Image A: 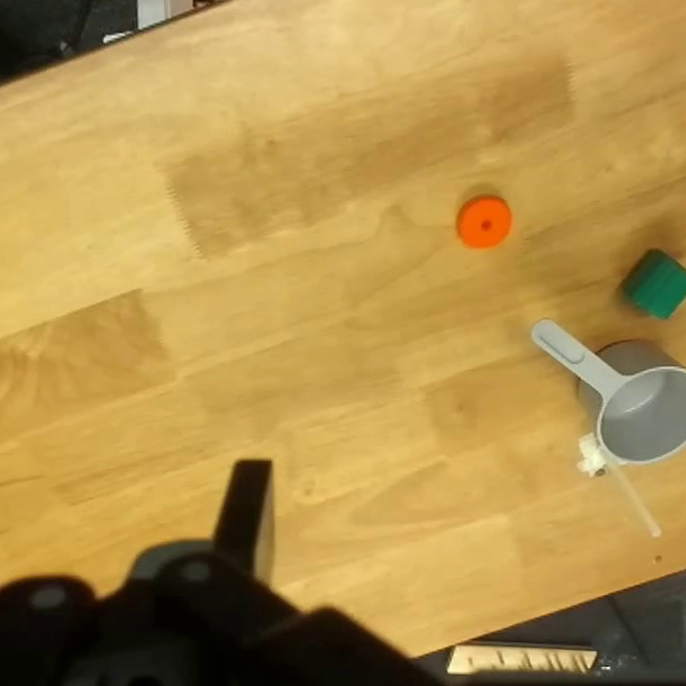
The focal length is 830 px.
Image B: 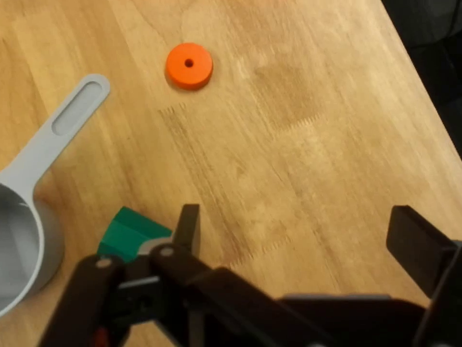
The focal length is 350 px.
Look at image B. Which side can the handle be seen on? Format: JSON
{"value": "left"}

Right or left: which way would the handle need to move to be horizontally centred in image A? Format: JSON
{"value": "left"}

